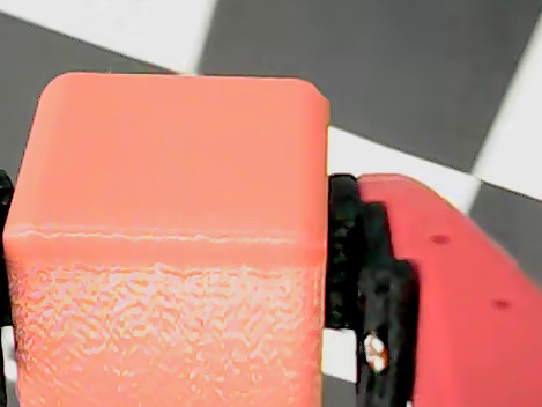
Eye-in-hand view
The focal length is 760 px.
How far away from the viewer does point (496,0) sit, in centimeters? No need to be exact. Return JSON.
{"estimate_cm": 16}
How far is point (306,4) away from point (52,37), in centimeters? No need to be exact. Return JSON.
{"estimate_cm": 6}
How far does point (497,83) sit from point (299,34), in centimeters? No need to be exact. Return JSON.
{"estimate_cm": 5}
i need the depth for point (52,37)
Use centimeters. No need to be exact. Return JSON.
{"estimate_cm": 19}
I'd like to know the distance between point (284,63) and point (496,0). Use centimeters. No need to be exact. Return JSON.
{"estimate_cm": 5}
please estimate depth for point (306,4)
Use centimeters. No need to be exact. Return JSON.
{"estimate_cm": 17}
